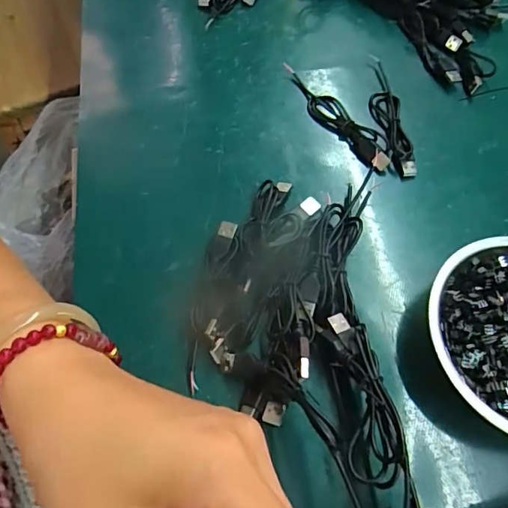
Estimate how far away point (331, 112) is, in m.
0.41
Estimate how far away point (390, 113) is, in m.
0.42
